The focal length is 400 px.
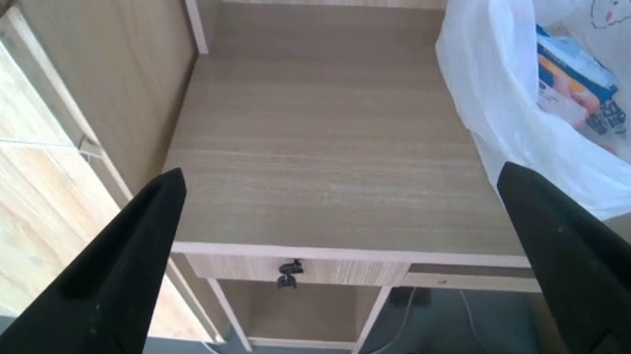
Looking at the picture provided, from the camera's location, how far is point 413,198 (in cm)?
48.9

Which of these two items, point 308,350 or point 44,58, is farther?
point 308,350

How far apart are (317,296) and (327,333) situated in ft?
0.301

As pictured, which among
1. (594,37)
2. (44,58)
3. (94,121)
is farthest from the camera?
(594,37)

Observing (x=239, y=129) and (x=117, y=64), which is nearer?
(x=117, y=64)

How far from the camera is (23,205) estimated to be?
467 mm

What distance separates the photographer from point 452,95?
57.6cm

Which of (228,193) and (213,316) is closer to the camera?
(228,193)

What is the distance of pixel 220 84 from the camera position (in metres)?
0.592

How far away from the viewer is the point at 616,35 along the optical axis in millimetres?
482

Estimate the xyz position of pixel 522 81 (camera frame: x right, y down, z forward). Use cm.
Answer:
(20.6, -9.5, 42.2)

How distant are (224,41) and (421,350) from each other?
878 mm

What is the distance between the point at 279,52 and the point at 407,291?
0.776 meters

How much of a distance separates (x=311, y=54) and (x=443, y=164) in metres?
0.265

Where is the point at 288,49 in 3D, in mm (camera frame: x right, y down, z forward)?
(-44, -196, 644)

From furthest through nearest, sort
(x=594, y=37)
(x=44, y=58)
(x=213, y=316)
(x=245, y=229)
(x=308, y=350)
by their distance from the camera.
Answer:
(x=308, y=350), (x=213, y=316), (x=594, y=37), (x=245, y=229), (x=44, y=58)

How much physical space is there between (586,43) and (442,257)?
32.1 cm

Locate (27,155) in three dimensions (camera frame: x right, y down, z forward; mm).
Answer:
(-278, -21, 384)

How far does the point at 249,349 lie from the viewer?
39.10 inches

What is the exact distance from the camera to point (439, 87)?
60.6 cm

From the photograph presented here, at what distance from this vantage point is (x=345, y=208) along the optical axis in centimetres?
47.6

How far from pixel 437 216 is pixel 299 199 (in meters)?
0.160

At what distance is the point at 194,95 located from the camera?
0.575 meters
